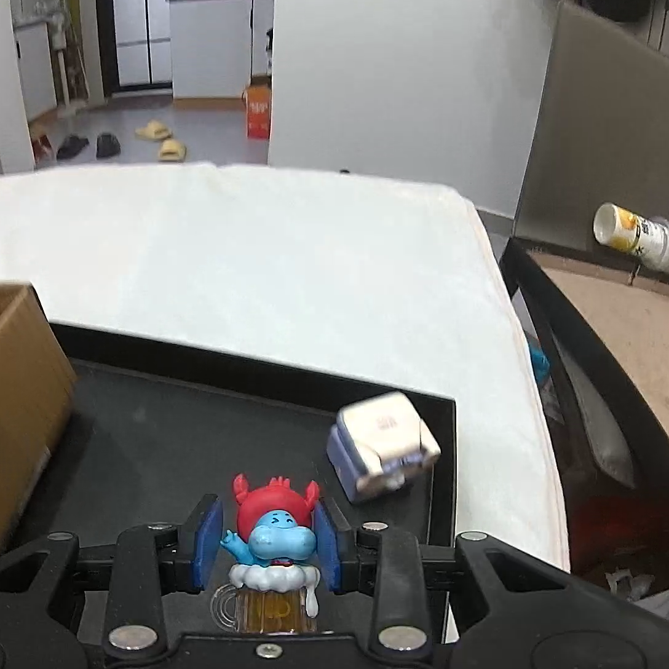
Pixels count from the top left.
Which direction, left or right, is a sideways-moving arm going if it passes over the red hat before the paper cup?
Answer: Right
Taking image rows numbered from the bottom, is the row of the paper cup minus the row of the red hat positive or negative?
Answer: Positive
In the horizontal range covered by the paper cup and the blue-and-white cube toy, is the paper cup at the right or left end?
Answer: Right
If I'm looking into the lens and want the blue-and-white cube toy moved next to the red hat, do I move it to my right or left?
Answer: Right
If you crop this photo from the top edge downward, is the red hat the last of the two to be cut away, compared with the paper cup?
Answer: Yes
